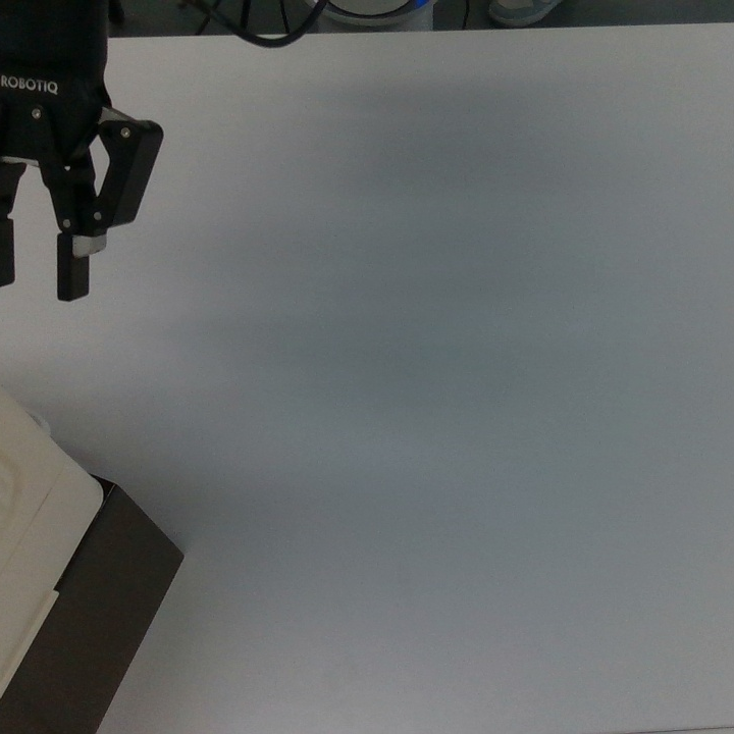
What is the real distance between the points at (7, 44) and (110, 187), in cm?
8.1
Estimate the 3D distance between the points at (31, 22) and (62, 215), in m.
0.098
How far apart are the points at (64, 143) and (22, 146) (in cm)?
2.4
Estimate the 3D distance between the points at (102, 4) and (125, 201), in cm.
10.1
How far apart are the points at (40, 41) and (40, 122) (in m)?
0.042
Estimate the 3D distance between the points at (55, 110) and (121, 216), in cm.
6.2
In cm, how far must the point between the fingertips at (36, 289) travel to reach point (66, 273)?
3.2
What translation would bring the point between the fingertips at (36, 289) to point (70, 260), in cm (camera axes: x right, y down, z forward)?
2.8, -1.4, -1.9
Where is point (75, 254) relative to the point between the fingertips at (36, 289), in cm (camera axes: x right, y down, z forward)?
3.0, -1.8, -1.8
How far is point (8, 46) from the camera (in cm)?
44.5
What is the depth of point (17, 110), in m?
0.479
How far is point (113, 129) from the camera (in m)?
0.480
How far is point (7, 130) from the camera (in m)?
0.483
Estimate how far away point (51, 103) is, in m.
0.475
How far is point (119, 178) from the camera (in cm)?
47.9
